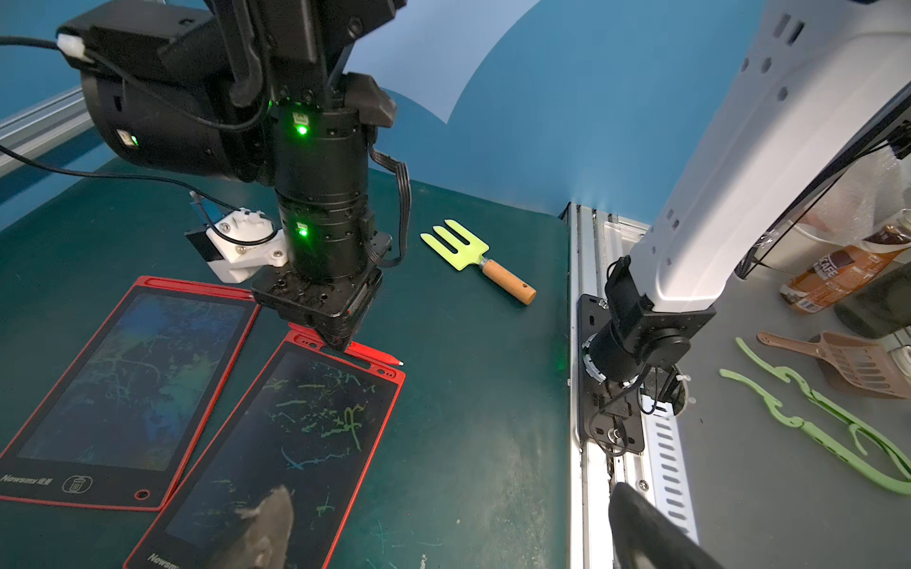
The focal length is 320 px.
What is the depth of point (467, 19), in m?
0.41
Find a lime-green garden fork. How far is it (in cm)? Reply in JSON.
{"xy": [469, 253], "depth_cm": 46.1}
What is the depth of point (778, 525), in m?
0.33
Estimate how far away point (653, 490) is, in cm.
32.7
